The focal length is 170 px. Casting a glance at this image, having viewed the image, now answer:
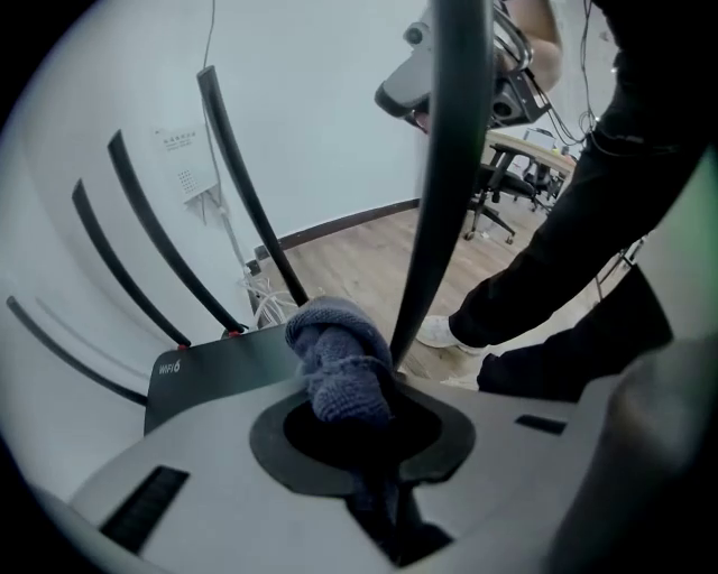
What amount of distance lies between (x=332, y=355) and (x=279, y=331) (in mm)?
95

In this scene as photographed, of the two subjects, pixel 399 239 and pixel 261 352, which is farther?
pixel 399 239

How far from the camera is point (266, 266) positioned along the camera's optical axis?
2.950 feet

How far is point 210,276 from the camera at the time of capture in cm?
35.0

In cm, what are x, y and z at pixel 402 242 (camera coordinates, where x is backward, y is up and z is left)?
(-104.1, 28.4, -27.4)

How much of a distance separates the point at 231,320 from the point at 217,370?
52 mm

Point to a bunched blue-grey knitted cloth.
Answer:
[333,362]

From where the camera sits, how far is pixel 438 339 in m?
0.561

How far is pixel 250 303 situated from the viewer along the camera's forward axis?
0.614 m

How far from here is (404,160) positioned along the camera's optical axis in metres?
1.066

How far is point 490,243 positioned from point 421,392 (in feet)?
4.743

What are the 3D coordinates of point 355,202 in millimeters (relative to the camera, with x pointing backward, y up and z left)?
(-1078, 578, 28)

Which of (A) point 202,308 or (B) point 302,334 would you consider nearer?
(B) point 302,334

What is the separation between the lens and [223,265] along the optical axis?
49.2 centimetres

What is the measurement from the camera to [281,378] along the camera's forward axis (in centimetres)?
11.6

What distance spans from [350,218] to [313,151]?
1.580 ft

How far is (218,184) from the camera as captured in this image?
37.8 cm

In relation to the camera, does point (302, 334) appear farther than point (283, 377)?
No
